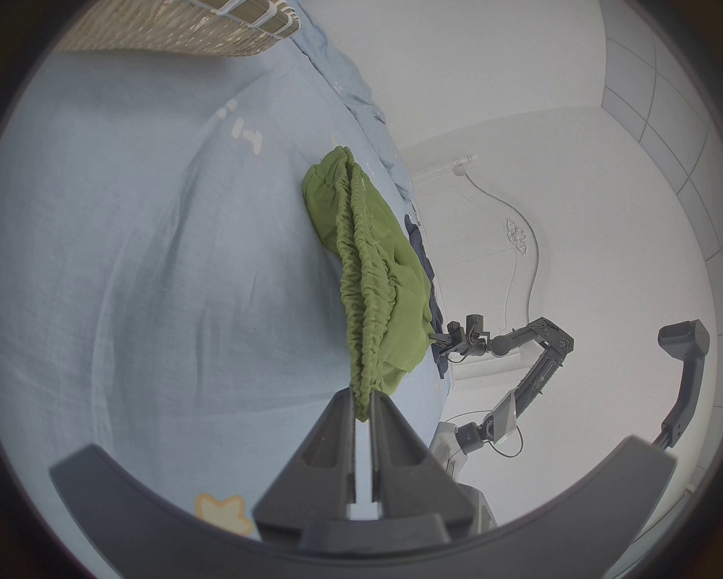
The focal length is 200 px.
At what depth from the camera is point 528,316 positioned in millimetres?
785

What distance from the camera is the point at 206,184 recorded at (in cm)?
8.7

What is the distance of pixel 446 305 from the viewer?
1003mm

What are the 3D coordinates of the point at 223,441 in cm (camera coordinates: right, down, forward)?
(-6.6, 7.2, 6.6)

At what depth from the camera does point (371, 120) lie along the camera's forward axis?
0.540m

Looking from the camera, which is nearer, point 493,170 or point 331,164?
point 331,164

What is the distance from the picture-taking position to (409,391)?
31.6 centimetres

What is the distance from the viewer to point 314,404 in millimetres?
127

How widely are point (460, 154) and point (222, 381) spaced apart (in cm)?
181.0

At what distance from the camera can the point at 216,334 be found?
83 millimetres

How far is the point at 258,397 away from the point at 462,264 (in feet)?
3.699

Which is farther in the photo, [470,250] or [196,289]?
[470,250]

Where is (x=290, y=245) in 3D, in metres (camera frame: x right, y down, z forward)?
(-0.056, -0.035, 0.147)

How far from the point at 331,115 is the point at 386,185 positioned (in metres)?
0.319

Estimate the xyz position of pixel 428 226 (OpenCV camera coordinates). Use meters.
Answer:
(0.429, -0.405, 1.175)

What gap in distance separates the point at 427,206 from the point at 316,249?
1256 millimetres

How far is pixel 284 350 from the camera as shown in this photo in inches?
4.72

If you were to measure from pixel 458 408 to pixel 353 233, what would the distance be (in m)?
1.032

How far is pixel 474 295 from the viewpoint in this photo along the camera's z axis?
37.12 inches

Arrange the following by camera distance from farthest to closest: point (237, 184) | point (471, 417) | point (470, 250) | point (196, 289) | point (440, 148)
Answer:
point (440, 148) → point (470, 250) → point (471, 417) → point (237, 184) → point (196, 289)

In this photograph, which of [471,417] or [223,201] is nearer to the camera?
[223,201]

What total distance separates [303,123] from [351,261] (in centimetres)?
23.6

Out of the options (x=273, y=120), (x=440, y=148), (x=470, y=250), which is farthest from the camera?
(x=440, y=148)
